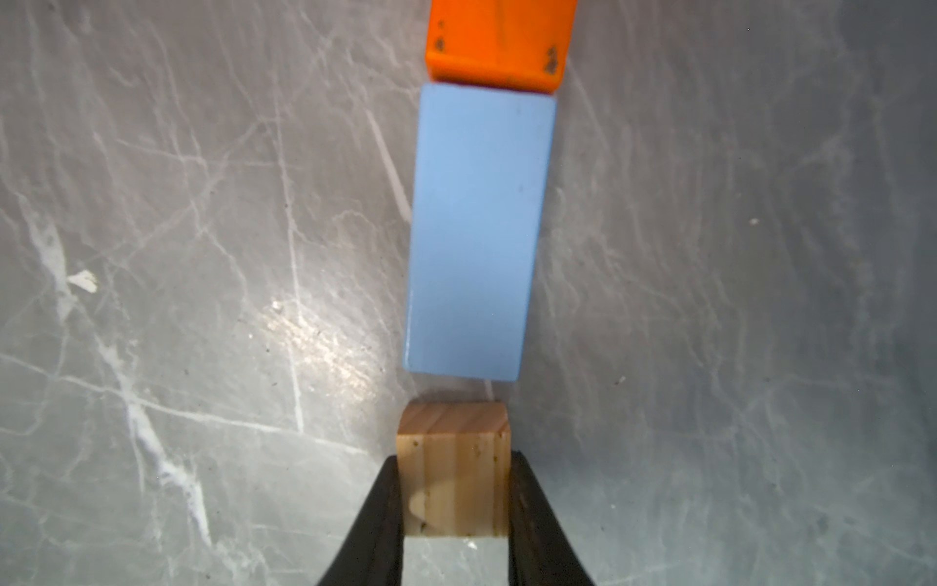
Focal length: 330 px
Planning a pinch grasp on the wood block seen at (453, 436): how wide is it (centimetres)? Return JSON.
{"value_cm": 2.9}
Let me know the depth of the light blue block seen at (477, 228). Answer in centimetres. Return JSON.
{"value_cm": 7.3}
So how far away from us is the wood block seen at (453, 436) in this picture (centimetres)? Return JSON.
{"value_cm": 8.4}
